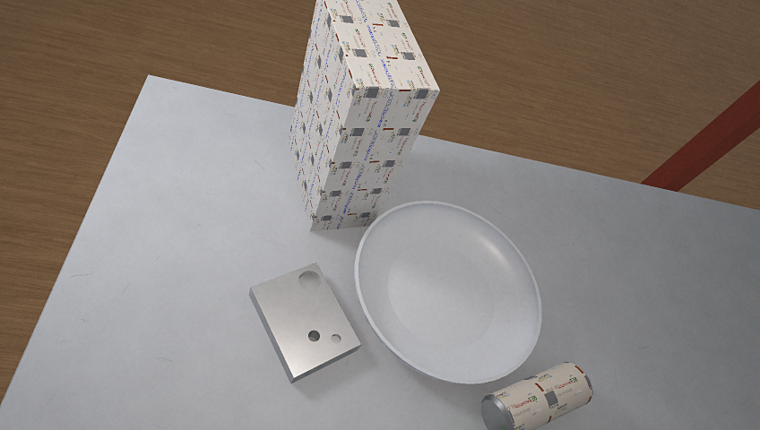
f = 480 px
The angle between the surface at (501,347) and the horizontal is 22°.
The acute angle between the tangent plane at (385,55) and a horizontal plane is 0°.
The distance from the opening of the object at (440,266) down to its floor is 3.3 cm.
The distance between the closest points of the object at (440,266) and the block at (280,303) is 1.8 cm.
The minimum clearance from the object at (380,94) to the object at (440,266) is 0.5 cm.
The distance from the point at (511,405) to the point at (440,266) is 20.7 cm.
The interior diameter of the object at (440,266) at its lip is 25.0 cm.
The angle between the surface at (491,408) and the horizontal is 90°.
